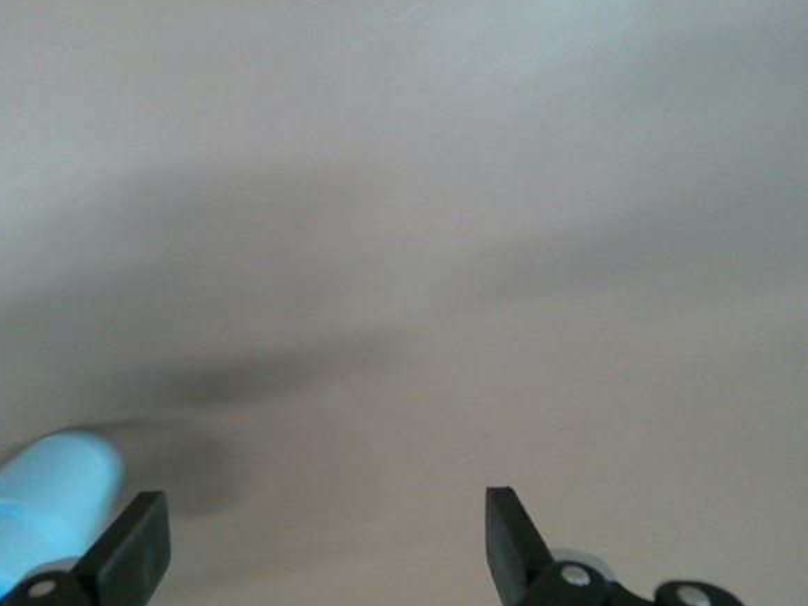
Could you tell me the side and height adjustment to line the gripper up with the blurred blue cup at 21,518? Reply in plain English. Needs 15 cm to the left and 6 cm down to point at the blurred blue cup at 21,518.
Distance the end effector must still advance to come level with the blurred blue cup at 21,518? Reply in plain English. Looks like 9 cm.
